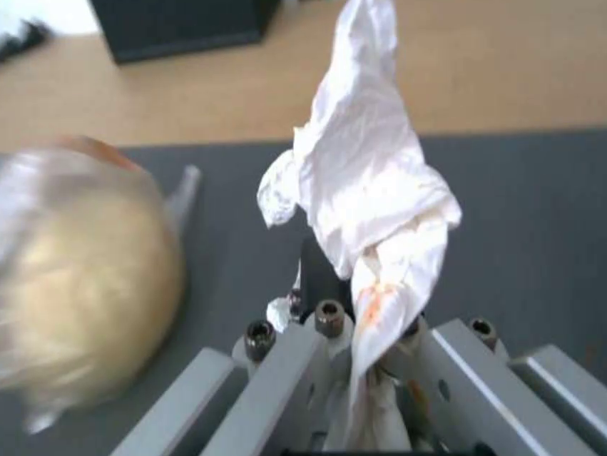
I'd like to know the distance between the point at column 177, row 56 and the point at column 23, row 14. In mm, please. 407mm
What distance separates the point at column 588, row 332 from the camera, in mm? 141mm
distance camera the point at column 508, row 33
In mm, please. 306mm
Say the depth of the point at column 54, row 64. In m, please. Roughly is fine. 0.49m
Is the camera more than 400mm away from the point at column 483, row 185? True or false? False
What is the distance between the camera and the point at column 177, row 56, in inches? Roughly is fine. 16in
